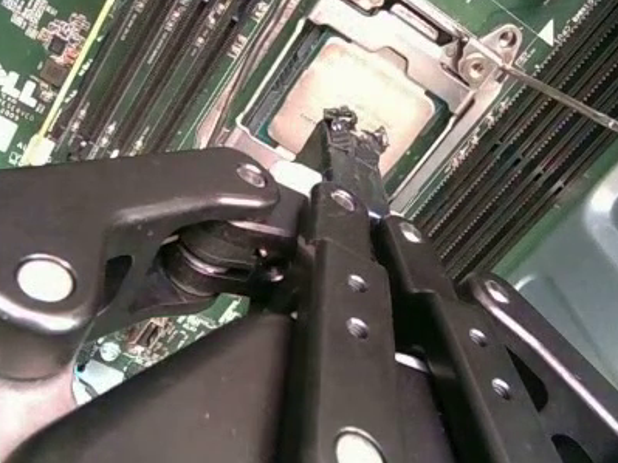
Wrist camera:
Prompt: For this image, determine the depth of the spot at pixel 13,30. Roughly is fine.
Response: roughly 18 cm

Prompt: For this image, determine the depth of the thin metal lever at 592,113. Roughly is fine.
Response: roughly 15 cm

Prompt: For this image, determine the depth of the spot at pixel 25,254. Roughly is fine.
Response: roughly 7 cm

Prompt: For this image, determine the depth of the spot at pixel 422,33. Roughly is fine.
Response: roughly 18 cm

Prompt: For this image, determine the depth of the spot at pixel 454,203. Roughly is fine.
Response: roughly 22 cm

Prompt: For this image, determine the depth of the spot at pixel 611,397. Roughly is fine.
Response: roughly 11 cm

